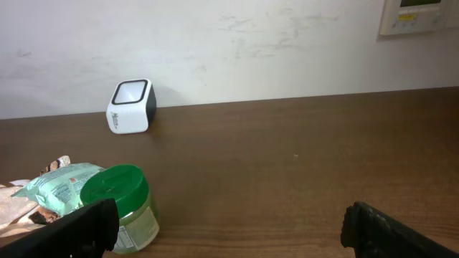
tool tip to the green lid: 201 millimetres
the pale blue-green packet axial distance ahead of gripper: 156 millimetres
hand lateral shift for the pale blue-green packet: left 218 millimetres
